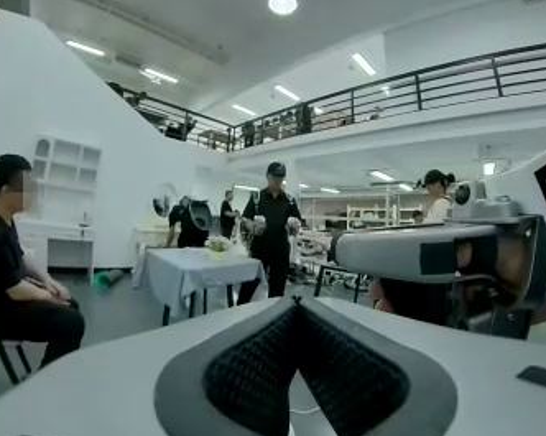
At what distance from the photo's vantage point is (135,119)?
423.0 centimetres

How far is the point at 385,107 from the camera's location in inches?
177.50

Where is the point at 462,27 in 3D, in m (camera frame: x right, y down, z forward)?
(3.860, -3.797, 3.338)

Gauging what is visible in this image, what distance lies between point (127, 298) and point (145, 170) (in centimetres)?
244.0

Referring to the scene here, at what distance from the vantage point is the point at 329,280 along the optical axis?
16.202ft

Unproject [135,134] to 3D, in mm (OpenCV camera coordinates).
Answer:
(-2620, -1509, 4270)

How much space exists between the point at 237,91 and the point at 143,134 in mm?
4515

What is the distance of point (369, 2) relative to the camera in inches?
170.83

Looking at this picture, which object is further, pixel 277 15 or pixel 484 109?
pixel 277 15

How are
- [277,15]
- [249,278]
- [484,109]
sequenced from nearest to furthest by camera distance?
[249,278]
[484,109]
[277,15]

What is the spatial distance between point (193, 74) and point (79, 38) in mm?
4317

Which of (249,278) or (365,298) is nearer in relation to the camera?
(249,278)

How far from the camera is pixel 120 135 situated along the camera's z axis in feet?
13.275

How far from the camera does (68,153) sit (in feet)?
11.016

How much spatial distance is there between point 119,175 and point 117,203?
0.497 meters

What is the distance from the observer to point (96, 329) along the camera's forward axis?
7.361ft

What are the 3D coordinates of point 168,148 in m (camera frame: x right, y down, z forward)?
(-2.191, -1.387, 4.901)

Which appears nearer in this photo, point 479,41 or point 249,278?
point 249,278

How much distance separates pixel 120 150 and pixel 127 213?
3.722ft

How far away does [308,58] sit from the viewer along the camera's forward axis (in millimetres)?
5921

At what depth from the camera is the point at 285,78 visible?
7423mm

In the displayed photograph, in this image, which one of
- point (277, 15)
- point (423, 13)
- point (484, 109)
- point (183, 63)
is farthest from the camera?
point (183, 63)

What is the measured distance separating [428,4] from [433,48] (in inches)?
44.25
